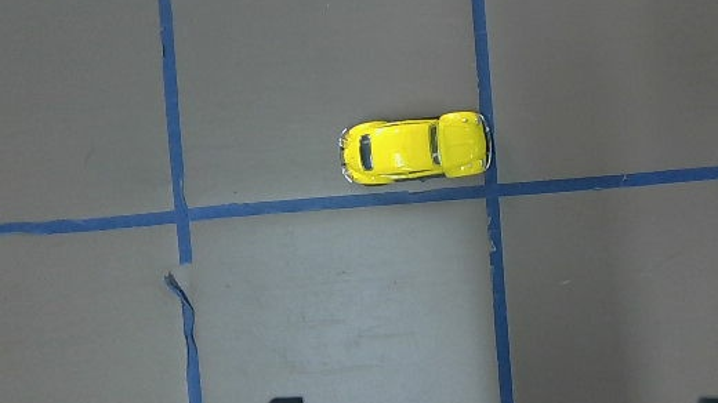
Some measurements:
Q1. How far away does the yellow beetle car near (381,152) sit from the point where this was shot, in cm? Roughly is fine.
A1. 45 cm

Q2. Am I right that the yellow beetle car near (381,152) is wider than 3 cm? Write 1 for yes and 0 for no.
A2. 1

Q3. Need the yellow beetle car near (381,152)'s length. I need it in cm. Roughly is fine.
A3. 11 cm

